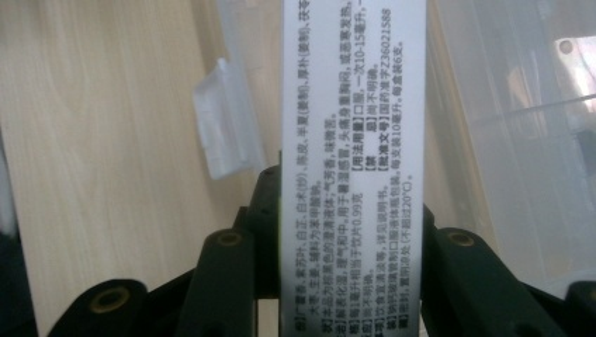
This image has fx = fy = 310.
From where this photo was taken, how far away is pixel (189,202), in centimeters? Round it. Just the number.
27
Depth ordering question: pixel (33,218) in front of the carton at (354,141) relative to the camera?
Nope
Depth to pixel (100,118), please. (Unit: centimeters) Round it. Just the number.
27
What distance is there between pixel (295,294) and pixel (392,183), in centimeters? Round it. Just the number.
3
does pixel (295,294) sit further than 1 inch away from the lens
Yep
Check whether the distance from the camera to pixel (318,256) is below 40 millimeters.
Nope
